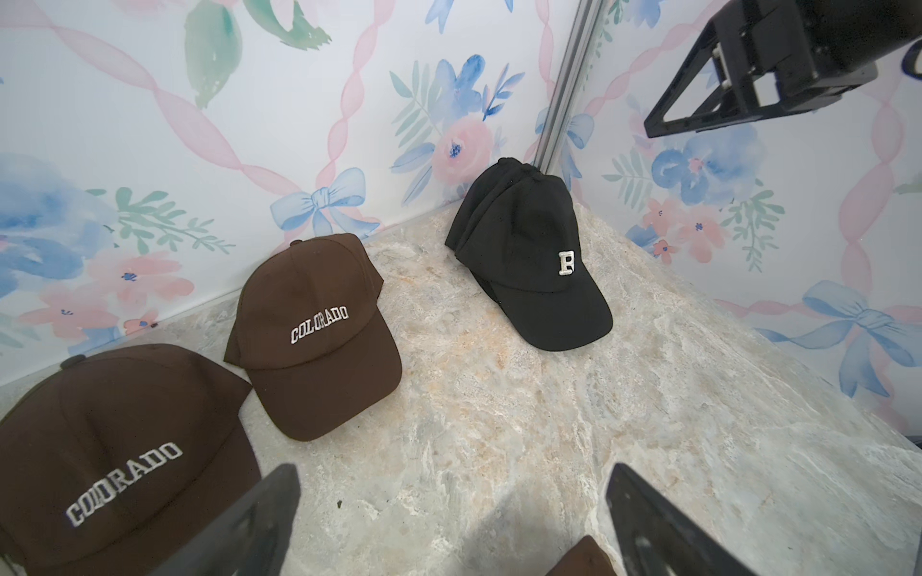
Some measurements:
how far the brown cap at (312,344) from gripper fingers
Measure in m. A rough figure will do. 0.31 m from the fingertips.
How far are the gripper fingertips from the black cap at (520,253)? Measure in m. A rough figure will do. The gap is 0.40 m.
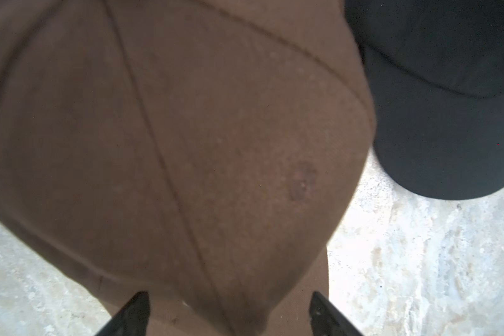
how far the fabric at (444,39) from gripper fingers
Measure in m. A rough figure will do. 0.22 m from the fingertips.
